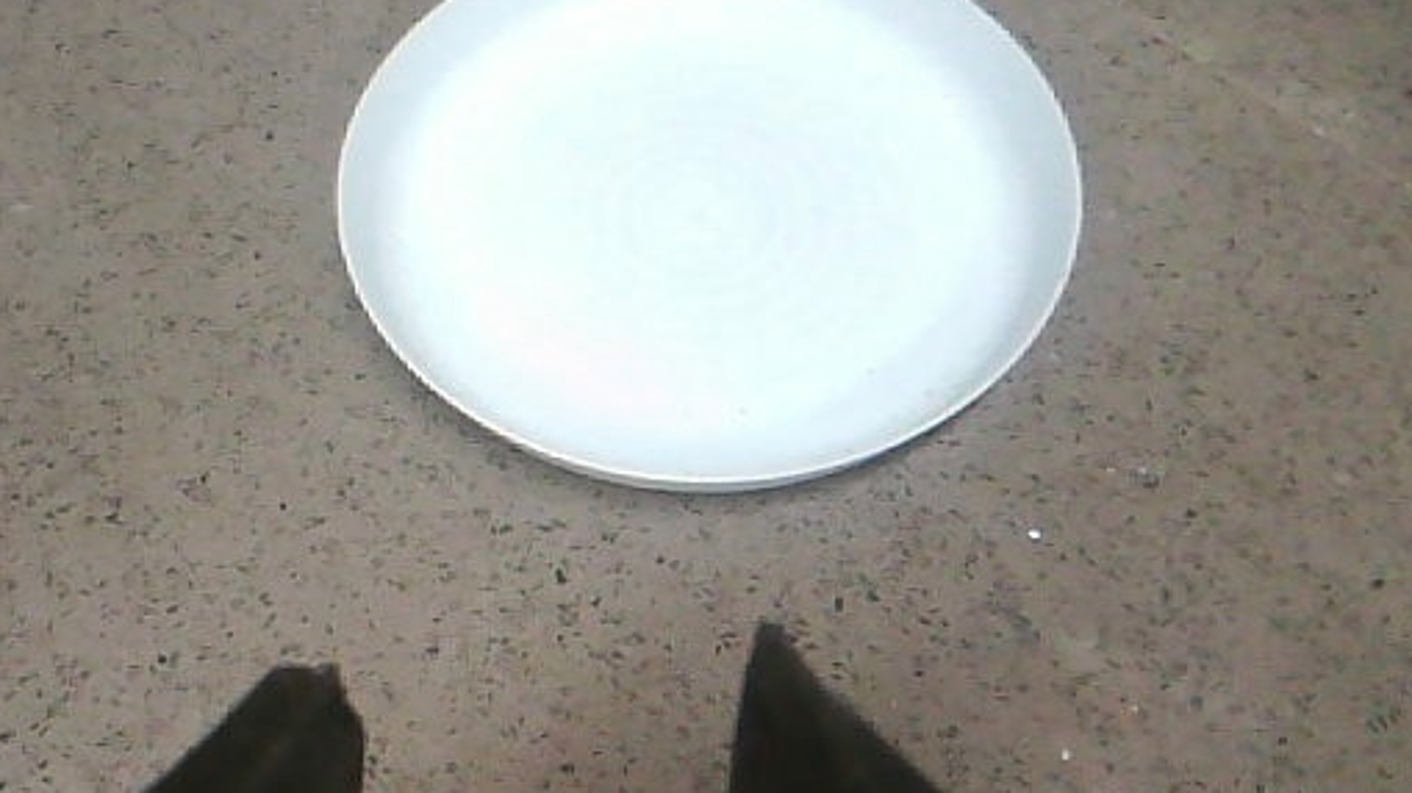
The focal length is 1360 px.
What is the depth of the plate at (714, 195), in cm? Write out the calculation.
Actual size ≈ 18.2 cm
Edges: (339, 205), (1080, 205)
Apparent size = 1080 − 339 = 741 px
Distance from the camera = focal length × actual size / apparent size = 1360 × 18.2 / 741 = 33.4 cm
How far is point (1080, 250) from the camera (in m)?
0.34
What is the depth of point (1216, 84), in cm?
37.0
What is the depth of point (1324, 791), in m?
0.27
